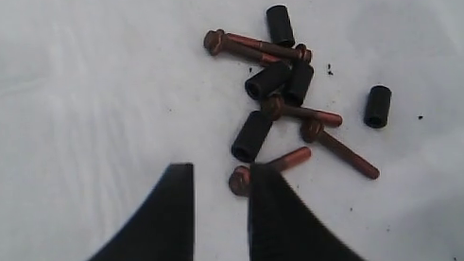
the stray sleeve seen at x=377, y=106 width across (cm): 1.9
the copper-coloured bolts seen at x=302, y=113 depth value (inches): 13.8
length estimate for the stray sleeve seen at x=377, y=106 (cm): 3.8
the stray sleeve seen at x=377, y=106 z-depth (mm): 386
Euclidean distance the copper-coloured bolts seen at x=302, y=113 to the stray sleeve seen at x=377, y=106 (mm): 77
